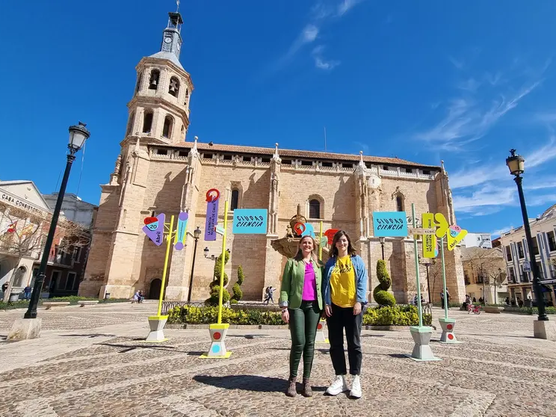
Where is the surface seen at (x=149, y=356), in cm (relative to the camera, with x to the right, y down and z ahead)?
(-206, 243, 509)

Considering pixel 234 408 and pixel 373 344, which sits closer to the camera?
pixel 234 408

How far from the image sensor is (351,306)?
3026 mm

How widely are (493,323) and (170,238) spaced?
12.2m

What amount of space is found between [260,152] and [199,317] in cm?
2115

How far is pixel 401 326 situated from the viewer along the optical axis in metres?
8.89

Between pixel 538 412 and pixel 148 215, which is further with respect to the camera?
pixel 148 215

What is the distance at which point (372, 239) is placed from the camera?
75.8 ft

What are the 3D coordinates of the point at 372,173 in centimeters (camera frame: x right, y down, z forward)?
(897, -327, 2662)

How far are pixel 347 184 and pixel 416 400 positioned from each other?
25.0 metres

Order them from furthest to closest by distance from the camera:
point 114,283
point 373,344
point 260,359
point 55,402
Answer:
point 114,283, point 373,344, point 260,359, point 55,402

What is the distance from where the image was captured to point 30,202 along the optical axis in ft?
86.2

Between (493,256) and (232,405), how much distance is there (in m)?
38.5

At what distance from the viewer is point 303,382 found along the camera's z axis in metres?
2.91

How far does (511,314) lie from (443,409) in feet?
61.6

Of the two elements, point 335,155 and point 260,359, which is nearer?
point 260,359

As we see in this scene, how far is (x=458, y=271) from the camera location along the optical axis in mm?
21879

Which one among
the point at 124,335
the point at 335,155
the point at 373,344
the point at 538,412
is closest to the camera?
the point at 538,412

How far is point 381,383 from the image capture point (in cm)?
330

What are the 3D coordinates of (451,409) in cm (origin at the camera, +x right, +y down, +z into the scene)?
(156, 181, 246)

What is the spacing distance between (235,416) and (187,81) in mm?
36141

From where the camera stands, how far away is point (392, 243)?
23.9m

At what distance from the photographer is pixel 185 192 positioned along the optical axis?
24.2 metres
